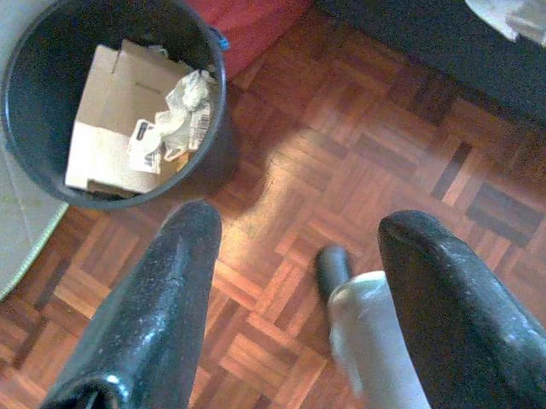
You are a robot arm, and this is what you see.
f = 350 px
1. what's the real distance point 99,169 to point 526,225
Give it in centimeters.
76.1cm
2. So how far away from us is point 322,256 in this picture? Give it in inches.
26.2in
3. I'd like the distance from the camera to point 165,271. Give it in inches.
2.5in
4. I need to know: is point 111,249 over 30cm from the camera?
Yes
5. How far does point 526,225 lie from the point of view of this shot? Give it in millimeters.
652mm
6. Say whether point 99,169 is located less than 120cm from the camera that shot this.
Yes
